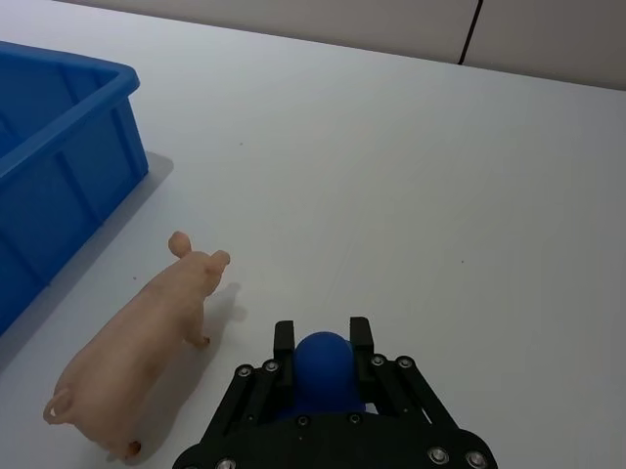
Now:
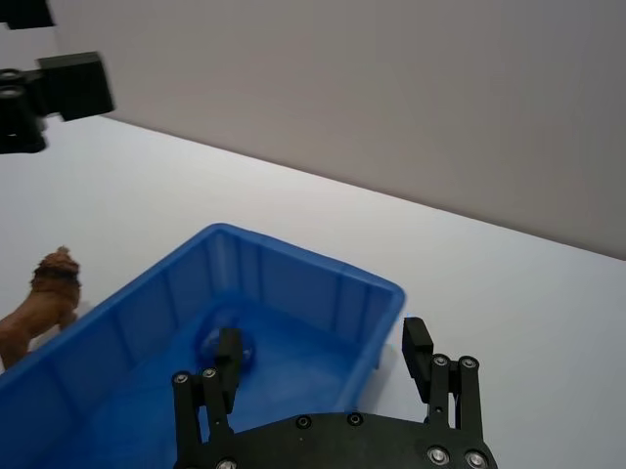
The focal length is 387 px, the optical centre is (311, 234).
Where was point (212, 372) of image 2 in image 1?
on the gripper
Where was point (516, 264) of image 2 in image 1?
[331, 72]
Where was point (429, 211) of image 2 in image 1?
[249, 35]
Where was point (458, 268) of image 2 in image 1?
[266, 82]
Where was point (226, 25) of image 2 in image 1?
out of view
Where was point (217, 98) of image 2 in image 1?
out of view
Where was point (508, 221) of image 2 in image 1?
[332, 36]
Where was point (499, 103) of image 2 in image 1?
out of view
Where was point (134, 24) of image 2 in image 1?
out of view
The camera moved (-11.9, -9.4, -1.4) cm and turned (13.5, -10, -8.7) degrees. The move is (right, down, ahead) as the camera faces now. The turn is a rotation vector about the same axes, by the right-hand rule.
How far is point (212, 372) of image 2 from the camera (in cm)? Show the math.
In image 1: it moves with the camera, so can't triangulate
Estimated depth ≈ 14.8 cm
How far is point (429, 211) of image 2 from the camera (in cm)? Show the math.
In image 1: (249, 35)
Lens distortion: small
Corrected for the turn = (249, 35) rotated by (-13.5, 10, 8.7) degrees = (341, 139)
Shift in x = 341 - 429 = -88 px
Pixels from centre = 341 - 311 = 30 px
Depth = (focal length × move right - pixels from centre × move ahead) / shift = (387 × (-11.9) - 30 × (-1.4)) / (-88) = (-4605.3 - (-42)) / (-88) = -4563.3 / (-88) = 51.9 cm
